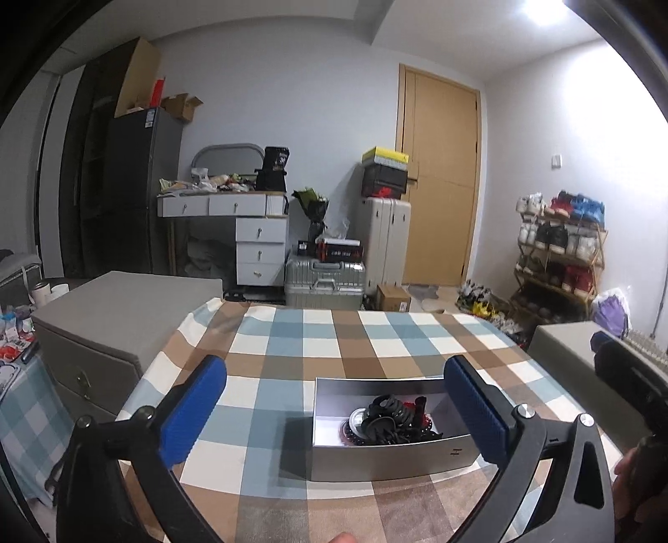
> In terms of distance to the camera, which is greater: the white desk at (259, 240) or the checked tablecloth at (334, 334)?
the white desk
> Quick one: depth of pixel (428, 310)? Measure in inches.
about 70.9 in
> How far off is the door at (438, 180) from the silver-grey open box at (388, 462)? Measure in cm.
about 239.7 cm
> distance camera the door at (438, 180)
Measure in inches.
about 82.6 in
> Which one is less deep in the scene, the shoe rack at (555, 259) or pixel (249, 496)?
pixel (249, 496)
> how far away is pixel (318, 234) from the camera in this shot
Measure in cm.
about 194.1 cm
